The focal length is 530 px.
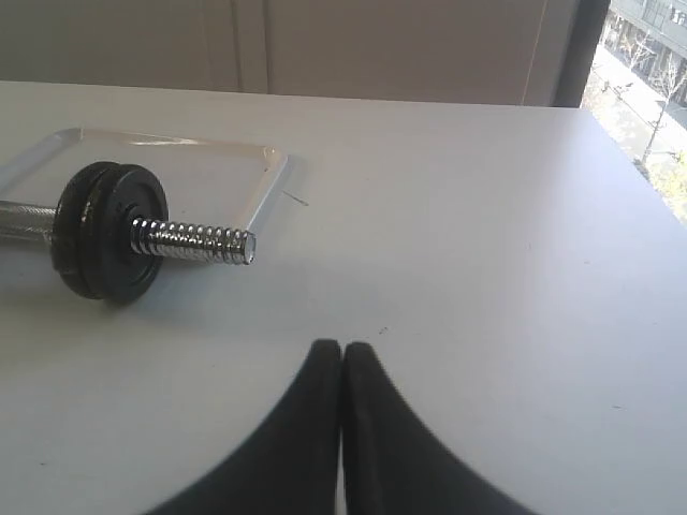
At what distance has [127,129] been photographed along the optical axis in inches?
26.26

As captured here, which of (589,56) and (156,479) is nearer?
(156,479)

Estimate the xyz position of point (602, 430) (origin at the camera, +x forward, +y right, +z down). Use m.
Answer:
(0.308, 0.150, 0.114)

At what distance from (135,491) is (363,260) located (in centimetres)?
23.5

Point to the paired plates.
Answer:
(106, 246)

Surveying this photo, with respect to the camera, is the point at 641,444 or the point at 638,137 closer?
the point at 641,444

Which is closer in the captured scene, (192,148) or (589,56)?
(192,148)

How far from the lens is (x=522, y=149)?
61.5 cm

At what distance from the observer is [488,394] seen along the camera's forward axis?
1.077 ft

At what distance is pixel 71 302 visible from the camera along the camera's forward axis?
400 mm

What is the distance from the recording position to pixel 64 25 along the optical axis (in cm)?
82.0

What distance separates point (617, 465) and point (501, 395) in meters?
0.07

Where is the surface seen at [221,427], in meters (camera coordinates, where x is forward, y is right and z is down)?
(0.309, -0.070, 0.113)

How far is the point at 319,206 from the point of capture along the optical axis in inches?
20.19

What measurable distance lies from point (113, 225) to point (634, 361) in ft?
1.17

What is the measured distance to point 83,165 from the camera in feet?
1.91

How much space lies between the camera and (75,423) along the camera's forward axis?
1.024 feet

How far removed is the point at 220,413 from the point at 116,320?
0.12 m
